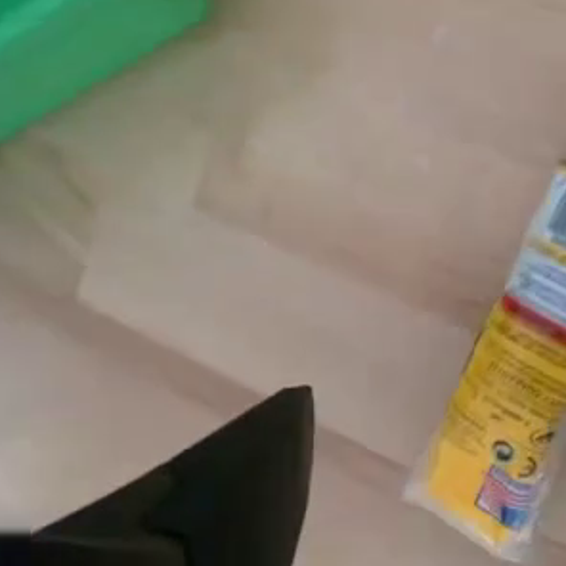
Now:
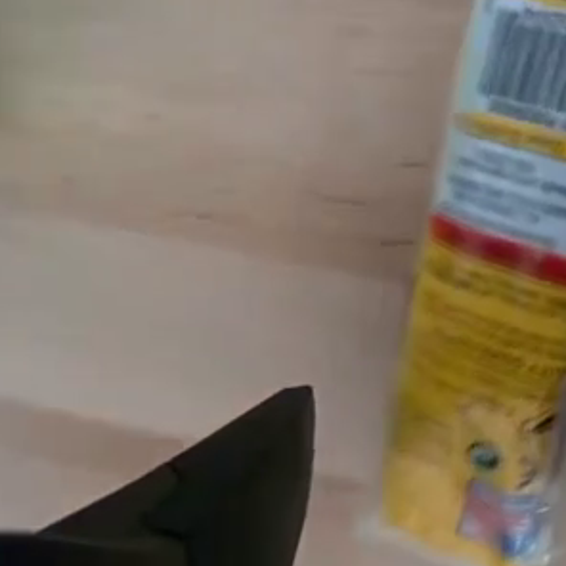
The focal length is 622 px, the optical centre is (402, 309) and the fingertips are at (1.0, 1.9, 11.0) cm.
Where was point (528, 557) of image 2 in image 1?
[519, 528]
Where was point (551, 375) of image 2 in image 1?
[557, 405]
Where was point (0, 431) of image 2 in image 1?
[153, 368]
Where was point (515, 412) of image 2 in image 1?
[530, 424]
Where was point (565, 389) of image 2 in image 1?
[565, 416]
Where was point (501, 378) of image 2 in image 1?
[524, 401]
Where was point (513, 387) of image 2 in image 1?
[531, 408]
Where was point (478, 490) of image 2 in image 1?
[494, 475]
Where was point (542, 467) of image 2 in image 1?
[539, 466]
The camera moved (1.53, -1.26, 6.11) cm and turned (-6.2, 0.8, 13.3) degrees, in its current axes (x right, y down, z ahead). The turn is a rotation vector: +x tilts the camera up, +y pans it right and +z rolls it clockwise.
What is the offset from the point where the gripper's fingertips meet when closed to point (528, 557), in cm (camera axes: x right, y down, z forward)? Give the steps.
Same point in image 1: (519, 528)
Lens distortion: small
With the camera's turn undone = (519, 528) rotated by (6.2, -0.8, -13.3) degrees = (545, 425)
Disparity in y = 425 − 557 = -132 px
Pixels from centre = 425 − 309 = 116 px
Depth = (focal length × move down − pixels from centre × move ahead) ÷ disparity = (622 × (-1.26) − 116 × 6.11) ÷ (-132) = (-783.72 − 708.76) ÷ (-132) = -1492.48 ÷ (-132) = 11.3 cm
Right of the camera = (x − centre x) × depth ÷ focal length = (528 − 402) × 11.3 ÷ 622 = 2.3 cm
Down from the camera = (y − centre y) × depth ÷ focal length = (557 − 309) × 11.3 ÷ 622 = 4.5 cm
From the fingertips = (right, down, depth) − fingertips = (2.3, 4.5, 11.3) − (1.0, 1.9, 11.0) = (1.3, 2.6, 0.3) cm
Between the fingers? no
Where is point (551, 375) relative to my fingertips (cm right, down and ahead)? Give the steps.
Same point in image 1: (557, 405)
Lens distortion: small
With the camera's turn undone = (557, 405) rotated by (6.2, -0.8, -13.3) degrees = (557, 301)
Disparity in y = 301 − 375 = -74 px
Pixels from centre = 301 − 309 = -8 px
Depth = (focal length × move down − pixels from centre × move ahead) ÷ disparity = (622 × (-1.26) − (-8) × 6.11) ÷ (-74) = (-783.72 − (-48.88)) ÷ (-74) = -734.84 ÷ (-74) = 9.9 cm
Right of the camera = (x − centre x) × depth ÷ focal length = (551 − 402) × 9.9 ÷ 622 = 2.4 cm
Down from the camera = (y − centre y) × depth ÷ focal length = (375 − 309) × 9.9 ÷ 622 = 1.1 cm
From the fingertips = (right, down, depth) − fingertips = (2.4, 1.1, 9.9) − (1.0, 1.9, 11.0) = (1.4, -0.8, -1.1) cm
Between the fingers? maybe
